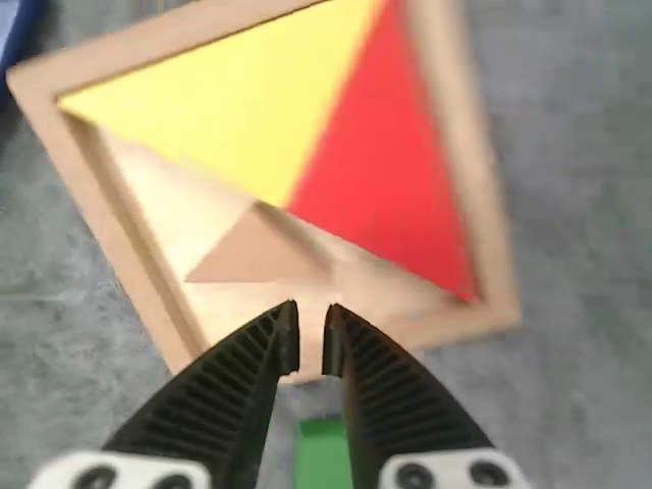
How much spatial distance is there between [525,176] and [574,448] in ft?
0.39

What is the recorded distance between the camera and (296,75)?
126 mm

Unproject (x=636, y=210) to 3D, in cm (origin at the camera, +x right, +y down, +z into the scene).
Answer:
(10.0, -1.1, 15.3)

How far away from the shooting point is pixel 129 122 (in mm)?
129

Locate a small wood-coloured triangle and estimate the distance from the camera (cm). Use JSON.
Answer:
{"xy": [260, 256], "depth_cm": 14.9}

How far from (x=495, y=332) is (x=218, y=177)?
0.365 ft

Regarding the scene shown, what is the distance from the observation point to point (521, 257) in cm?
15.8

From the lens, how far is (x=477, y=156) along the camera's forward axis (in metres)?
0.14

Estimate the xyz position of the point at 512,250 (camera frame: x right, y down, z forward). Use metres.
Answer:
(0.060, 0.002, 0.157)

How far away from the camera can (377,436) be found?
8.4cm

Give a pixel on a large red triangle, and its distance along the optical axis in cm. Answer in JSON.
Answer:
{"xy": [377, 182], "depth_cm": 13.8}

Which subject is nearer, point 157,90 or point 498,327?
point 157,90

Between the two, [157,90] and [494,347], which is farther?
[494,347]

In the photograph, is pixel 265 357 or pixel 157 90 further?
pixel 157 90

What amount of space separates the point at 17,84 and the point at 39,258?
0.06m

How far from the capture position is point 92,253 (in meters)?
0.15

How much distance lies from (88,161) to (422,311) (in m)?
0.12

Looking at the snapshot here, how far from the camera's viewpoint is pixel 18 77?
0.12 metres

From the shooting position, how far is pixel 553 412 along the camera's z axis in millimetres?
182
